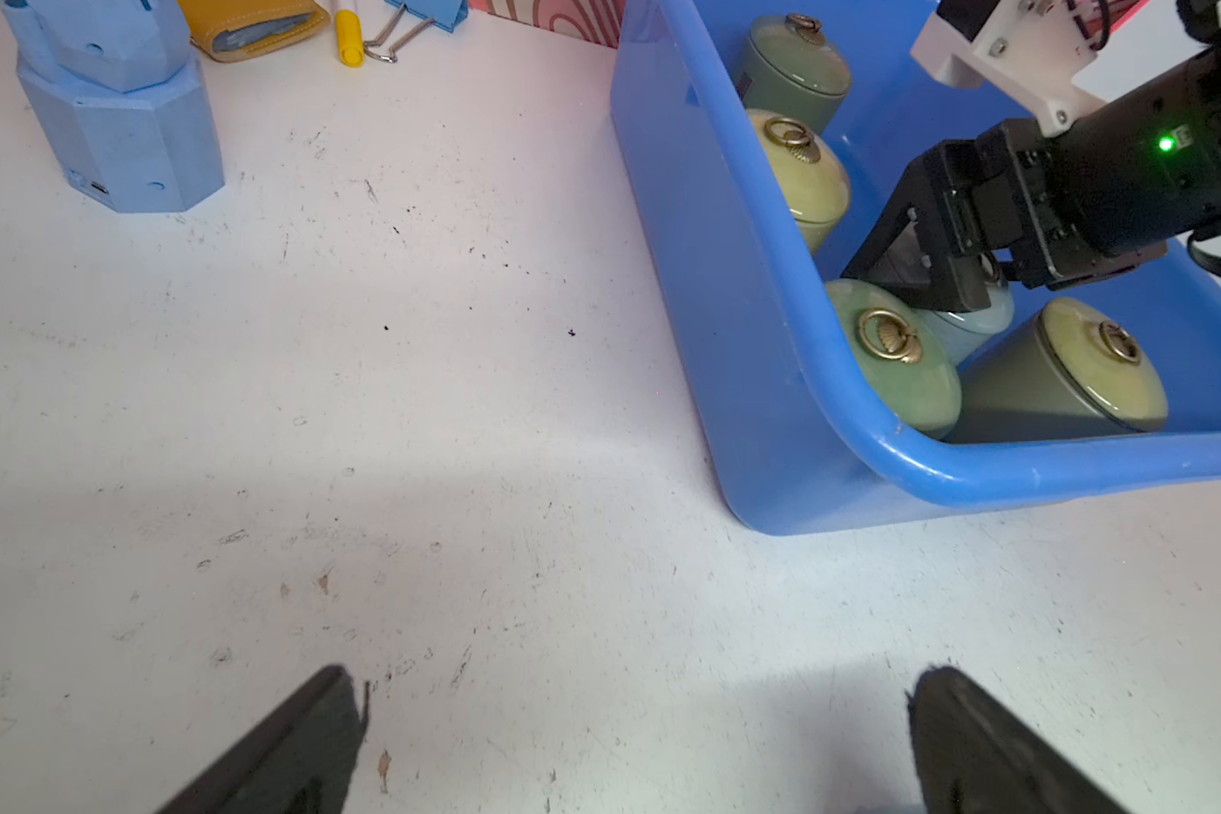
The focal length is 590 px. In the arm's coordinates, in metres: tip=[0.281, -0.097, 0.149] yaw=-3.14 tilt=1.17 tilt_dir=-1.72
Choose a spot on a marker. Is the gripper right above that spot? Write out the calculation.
Marker: pixel (349, 35)
Going straight down, the gripper lands at: (496, 790)
Offset right in the image ≈ -0.148 m
Offset up in the image ≈ 0.360 m
Image right, in the arm's axes = (cos(yaw), sin(yaw)) = (cos(-3.14), sin(-3.14)) = (-1.000, -0.002)
Image up, in the arm's axes = (-sin(yaw), cos(yaw)) = (0.002, -1.000)
Move = offset right × image right + offset up × image up = -0.148 × (-1.000, -0.002) + 0.360 × (0.002, -1.000) = (0.149, -0.360) m
New position = tip + move = (0.281, -0.097) + (0.149, -0.360) = (0.430, -0.457) m
Distance to move = √(0.149² + (-0.360)²) = 0.390 m
Lined up (within 0.02 m)? 0.390 ≥ 0.02, so no
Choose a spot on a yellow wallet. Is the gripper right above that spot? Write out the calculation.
Yellow wallet: pixel (250, 13)
Going straight down, the gripper lands at: (496, 790)
Offset right in the image ≈ -0.194 m
Offset up in the image ≈ 0.337 m
Image right, in the arm's axes = (cos(yaw), sin(yaw)) = (cos(-3.14), sin(-3.14)) = (-1.000, -0.002)
Image up, in the arm's axes = (-sin(yaw), cos(yaw)) = (0.002, -1.000)
Move = offset right × image right + offset up × image up = -0.194 × (-1.000, -0.002) + 0.337 × (0.002, -1.000) = (0.195, -0.337) m
New position = tip + move = (0.281, -0.097) + (0.195, -0.337) = (0.476, -0.434) m
Distance to move = √(0.195² + (-0.337)²) = 0.389 m
Lined up (within 0.02 m)? 0.389 ≥ 0.02, so no
